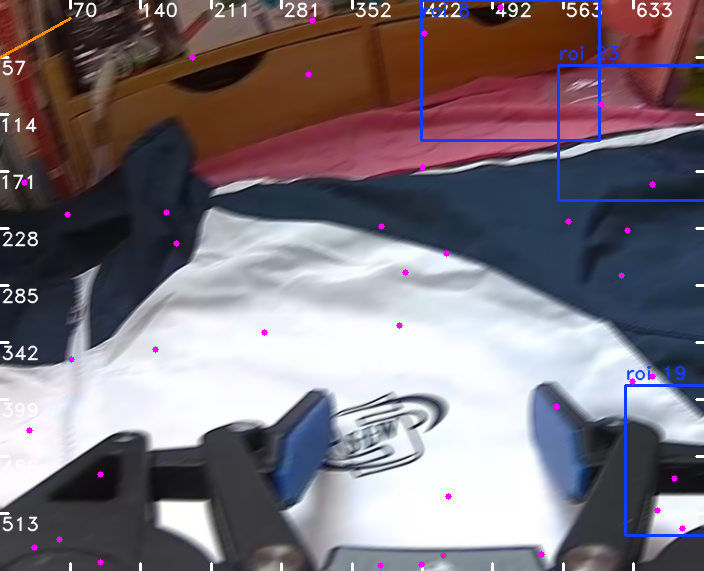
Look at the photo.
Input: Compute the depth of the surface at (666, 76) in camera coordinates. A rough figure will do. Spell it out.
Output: Thirty-two centimetres.
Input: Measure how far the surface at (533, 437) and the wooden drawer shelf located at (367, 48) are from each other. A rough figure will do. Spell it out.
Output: Thirty-five centimetres.
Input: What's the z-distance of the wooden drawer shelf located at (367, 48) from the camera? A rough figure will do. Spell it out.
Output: Thirty-nine centimetres.
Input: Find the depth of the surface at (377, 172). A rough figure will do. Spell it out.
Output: Thirty-three centimetres.
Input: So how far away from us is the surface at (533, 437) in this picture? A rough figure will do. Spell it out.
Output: Thirteen centimetres.
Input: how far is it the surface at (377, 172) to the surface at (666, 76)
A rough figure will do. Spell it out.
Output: Twenty-three centimetres.
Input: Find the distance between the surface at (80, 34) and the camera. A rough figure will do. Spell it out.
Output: Thirty-four centimetres.
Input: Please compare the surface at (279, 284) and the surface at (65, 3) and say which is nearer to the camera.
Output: The surface at (279, 284).
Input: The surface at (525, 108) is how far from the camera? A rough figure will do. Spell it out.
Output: Thirty-six centimetres.
